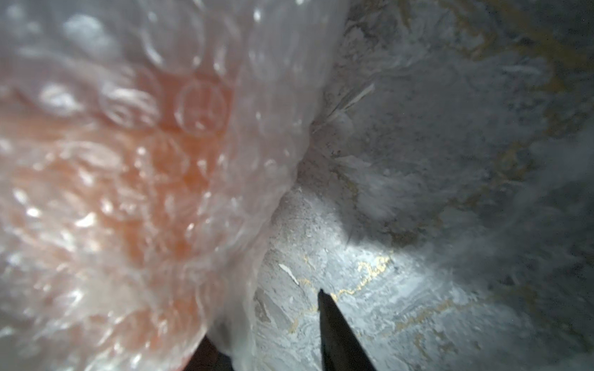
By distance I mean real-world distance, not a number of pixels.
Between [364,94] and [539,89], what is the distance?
0.172 feet

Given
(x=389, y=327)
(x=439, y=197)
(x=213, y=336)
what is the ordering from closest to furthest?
1. (x=213, y=336)
2. (x=439, y=197)
3. (x=389, y=327)

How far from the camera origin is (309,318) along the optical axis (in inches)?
5.50

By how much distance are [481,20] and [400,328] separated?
0.12 m

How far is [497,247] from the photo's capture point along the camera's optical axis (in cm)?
9.7

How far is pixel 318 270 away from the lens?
0.13 metres

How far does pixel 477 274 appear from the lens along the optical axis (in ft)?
0.34

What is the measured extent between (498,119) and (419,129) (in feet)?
0.08

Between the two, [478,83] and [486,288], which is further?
[486,288]

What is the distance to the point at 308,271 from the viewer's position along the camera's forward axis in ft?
0.43

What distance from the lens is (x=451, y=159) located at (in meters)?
0.09

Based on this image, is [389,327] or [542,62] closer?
[542,62]

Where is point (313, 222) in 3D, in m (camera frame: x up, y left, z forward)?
(-0.017, -0.008, 0.120)

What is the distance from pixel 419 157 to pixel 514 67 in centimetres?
3.7

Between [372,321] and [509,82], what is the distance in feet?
0.36

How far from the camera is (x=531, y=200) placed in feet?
0.29

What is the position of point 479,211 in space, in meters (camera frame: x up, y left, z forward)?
(-0.009, -0.068, 0.095)

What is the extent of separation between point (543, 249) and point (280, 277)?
0.366ft

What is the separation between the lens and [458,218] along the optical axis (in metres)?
0.10

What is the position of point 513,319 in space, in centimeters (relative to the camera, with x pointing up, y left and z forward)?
(-5.0, -8.6, 10.3)

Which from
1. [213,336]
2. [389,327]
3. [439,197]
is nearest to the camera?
[213,336]

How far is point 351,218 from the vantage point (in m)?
0.11

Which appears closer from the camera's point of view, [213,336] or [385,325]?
[213,336]
